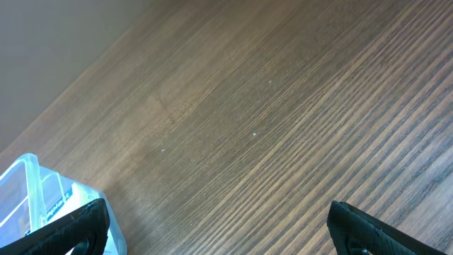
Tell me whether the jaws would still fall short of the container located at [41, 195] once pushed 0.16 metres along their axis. Nope.
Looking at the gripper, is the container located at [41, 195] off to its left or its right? Left.
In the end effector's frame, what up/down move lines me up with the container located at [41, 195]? 0.063 metres down.
